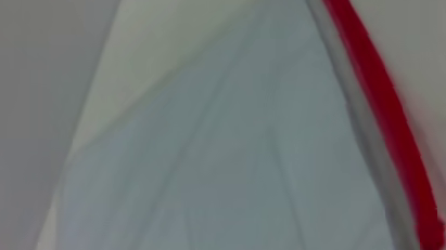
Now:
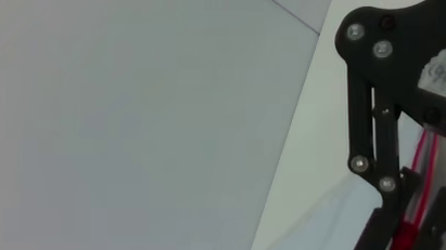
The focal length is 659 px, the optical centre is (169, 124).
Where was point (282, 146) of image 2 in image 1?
[107, 39]
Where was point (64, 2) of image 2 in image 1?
out of view
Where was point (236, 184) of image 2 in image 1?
[56, 79]
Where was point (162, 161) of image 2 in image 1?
out of view
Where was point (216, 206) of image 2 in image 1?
[33, 102]
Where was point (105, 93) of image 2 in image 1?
out of view
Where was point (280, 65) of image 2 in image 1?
out of view
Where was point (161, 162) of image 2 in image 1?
out of view
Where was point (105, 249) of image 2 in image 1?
out of view
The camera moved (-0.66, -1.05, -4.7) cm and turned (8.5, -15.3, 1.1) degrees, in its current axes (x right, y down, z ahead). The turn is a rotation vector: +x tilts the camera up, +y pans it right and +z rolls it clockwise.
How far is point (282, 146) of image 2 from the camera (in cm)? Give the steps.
Same point in image 1: (107, 39)
Lens distortion: small
Corrected for the turn = (107, 39) rotated by (-8.5, 15.3, -1.1) degrees = (284, 137)
Disparity in y = 137 − 146 = -9 px, too small to triangulate
Depth ≈ 66.8 cm
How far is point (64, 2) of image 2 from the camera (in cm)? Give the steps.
Same point in image 1: out of view, so can't triangulate
Depth ≈ 61.1 cm
